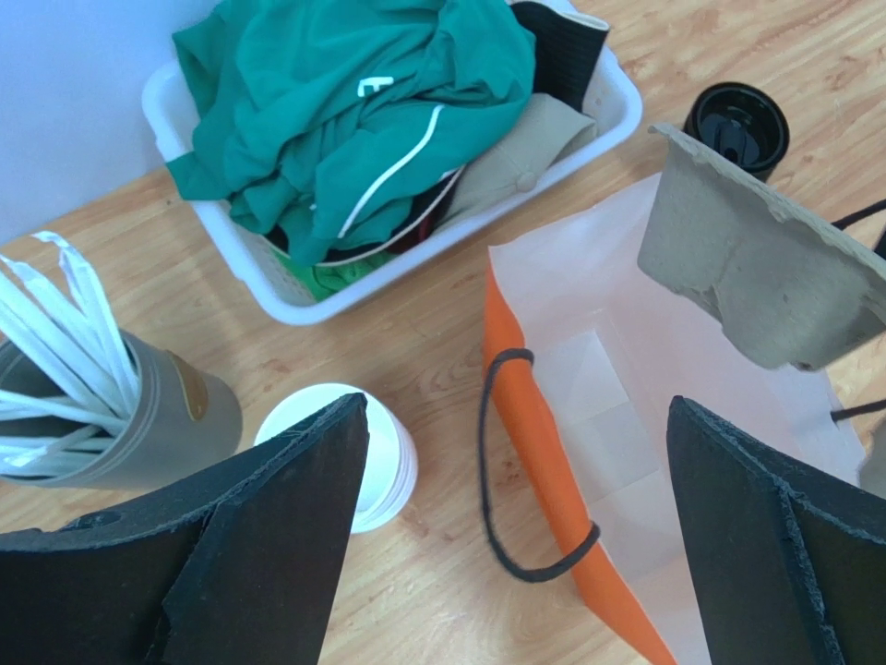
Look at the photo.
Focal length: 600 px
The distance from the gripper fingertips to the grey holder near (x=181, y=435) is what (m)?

approximately 0.364 metres

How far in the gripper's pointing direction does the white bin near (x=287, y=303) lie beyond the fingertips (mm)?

approximately 220 millimetres

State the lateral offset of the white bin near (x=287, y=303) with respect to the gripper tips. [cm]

17.2 centimetres left

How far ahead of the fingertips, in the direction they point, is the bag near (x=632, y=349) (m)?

approximately 0.250 metres

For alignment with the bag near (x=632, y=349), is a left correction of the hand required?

nope

